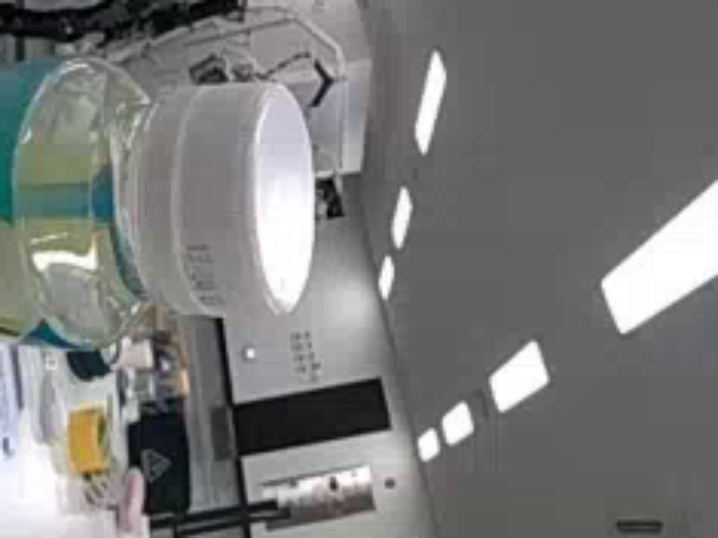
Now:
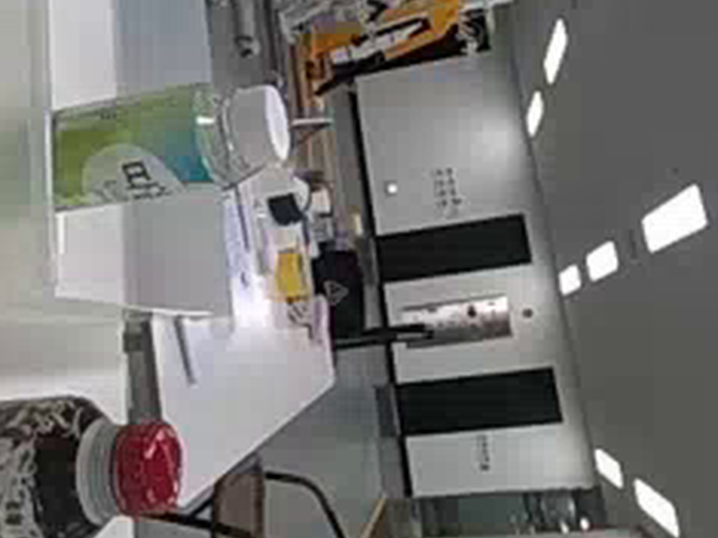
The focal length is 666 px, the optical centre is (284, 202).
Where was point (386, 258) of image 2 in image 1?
[244, 428]
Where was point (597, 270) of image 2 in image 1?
[453, 433]
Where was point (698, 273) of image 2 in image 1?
[545, 432]
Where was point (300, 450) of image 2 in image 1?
out of view
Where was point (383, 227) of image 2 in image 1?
[241, 395]
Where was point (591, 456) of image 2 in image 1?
out of view
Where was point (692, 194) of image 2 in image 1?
[532, 350]
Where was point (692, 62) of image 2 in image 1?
[519, 225]
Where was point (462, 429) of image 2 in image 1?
out of view
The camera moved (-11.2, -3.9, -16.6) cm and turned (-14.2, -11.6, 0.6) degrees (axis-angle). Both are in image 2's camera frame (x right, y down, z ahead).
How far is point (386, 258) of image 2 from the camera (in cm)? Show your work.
Same point in image 1: (244, 428)
Lens distortion: small
With the camera's turn undone = (244, 428) rotated by (14.2, 11.6, -0.6) degrees = (380, 255)
Shift in x = 380 − 386 = -6 px, too small to triangulate
Depth ≈ 933.3 cm
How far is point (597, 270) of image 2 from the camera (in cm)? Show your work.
Same point in image 1: (453, 433)
Lens distortion: small
With the camera's turn undone = (453, 433) rotated by (14.2, 11.6, -0.6) degrees = (595, 267)
Shift in y = 267 − 270 = -3 px, too small to triangulate
Depth ≈ 700.0 cm
